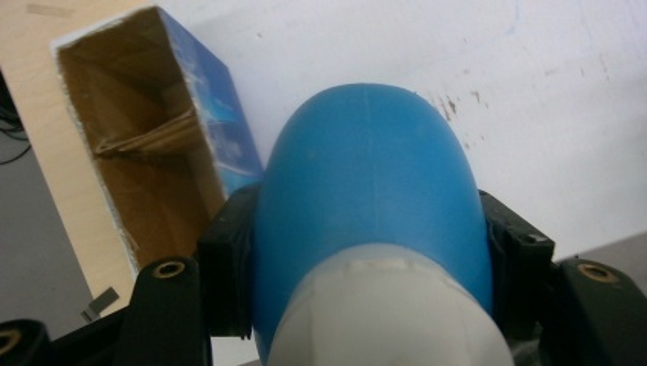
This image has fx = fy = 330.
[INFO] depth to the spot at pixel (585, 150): 427 millimeters
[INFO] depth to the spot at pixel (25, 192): 1155 millimeters
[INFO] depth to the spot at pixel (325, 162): 80 millimeters
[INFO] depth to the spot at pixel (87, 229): 474 millimeters
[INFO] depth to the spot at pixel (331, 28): 426 millimeters
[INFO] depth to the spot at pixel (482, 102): 426 millimeters
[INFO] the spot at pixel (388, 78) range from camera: 428 millimeters
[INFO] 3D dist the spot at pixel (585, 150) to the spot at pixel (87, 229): 690 millimeters
